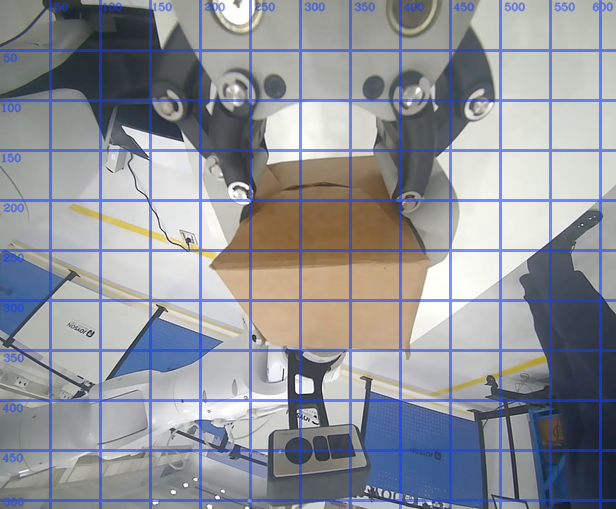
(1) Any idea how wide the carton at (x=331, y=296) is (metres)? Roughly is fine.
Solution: Approx. 0.07 m.
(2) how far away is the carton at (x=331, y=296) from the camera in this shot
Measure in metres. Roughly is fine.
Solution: Approx. 0.09 m.
